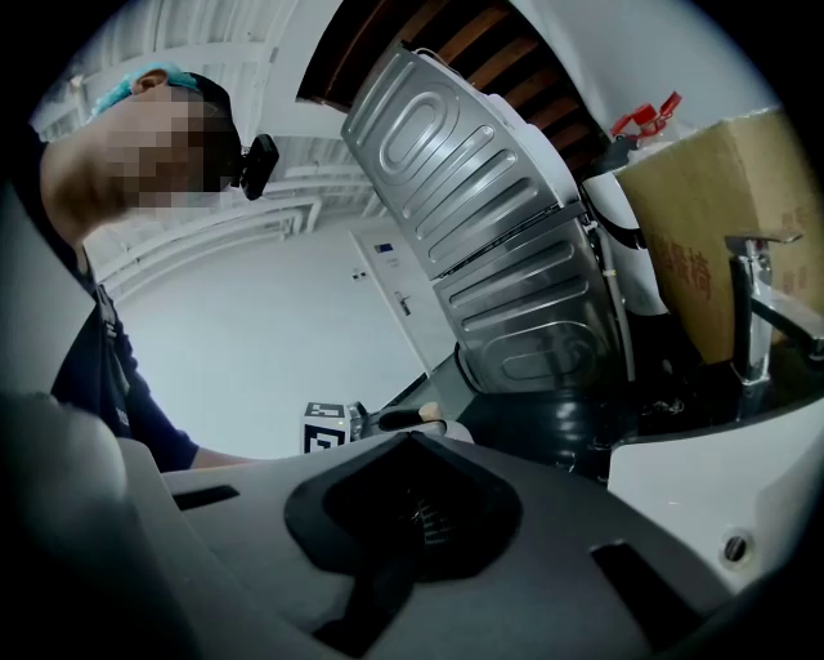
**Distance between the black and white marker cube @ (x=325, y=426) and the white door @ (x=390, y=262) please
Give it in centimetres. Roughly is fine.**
253

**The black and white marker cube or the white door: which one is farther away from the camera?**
white door

